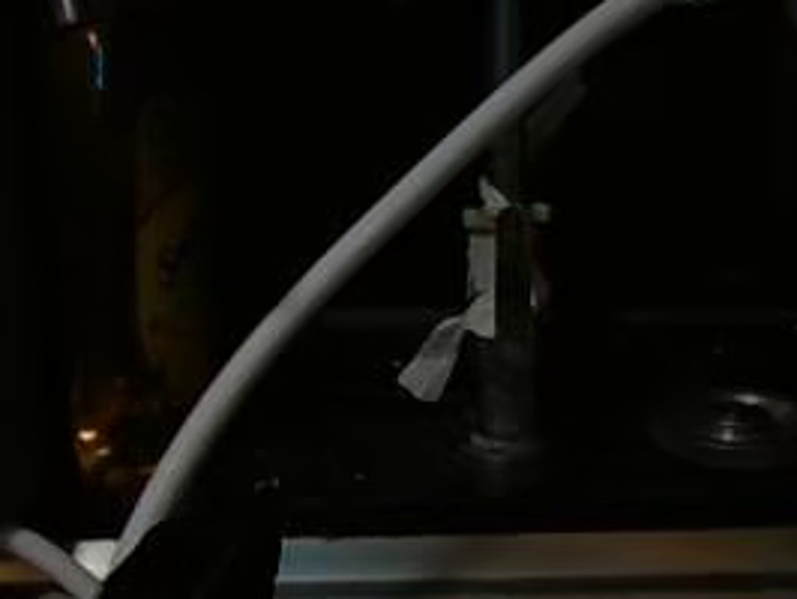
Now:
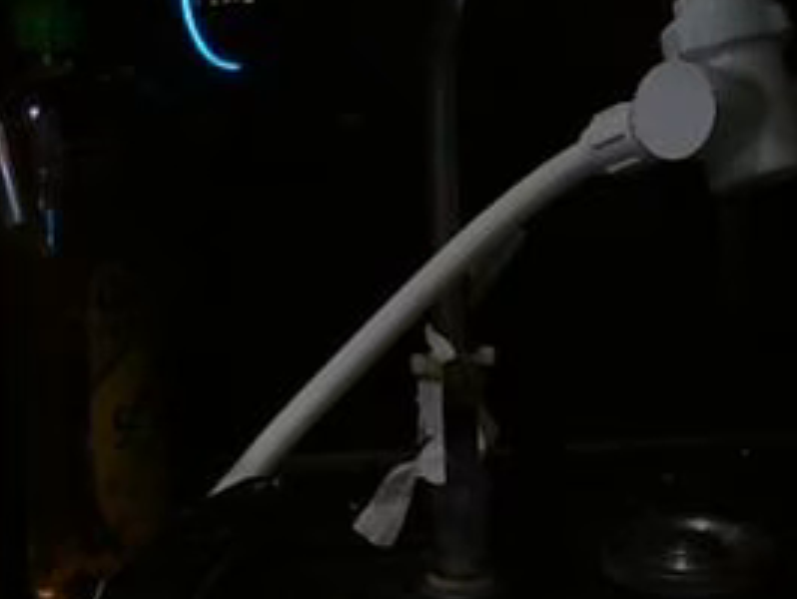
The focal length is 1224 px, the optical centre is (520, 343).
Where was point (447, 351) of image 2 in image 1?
[501, 204]
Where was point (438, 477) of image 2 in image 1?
[488, 331]
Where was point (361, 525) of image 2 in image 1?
[405, 379]
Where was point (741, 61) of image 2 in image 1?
out of view
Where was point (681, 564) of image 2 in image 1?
[728, 435]
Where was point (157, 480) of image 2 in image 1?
[200, 324]
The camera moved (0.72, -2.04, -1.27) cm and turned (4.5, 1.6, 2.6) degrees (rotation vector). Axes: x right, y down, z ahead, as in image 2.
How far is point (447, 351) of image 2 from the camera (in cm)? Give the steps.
In image 1: (501, 204)
Lens distortion: small
Corrected for the turn = (501, 204) rotated by (-4.5, -1.6, -2.6) degrees = (463, 302)
Parallax in y = 302 - 351 = -49 px
Pixels from centre = 302 - 343 = -41 px
Depth = (focal length * move down - pixels from centre * move ahead) / parallax = (1224 * (-2.04) - (-41) * (-1.27)) / (-49) = (-2496.96 - 52.07) / (-49) = -2549.03 / (-49) = 52.0 cm
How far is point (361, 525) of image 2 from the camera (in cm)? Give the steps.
In image 1: (405, 379)
Lens distortion: small
Corrected for the turn = (405, 379) rotated by (-4.5, -1.6, -2.6) degrees = (374, 482)
Parallax in y = 482 - 525 = -43 px
Pixels from centre = 482 - 343 = 139 px
Depth = (focal length * move down - pixels from centre * move ahead) / parallax = (1224 * (-2.04) - 139 * (-1.27)) / (-43) = (-2496.96 - (-176.53)) / (-43) = -2320.43 / (-43) = 54.0 cm
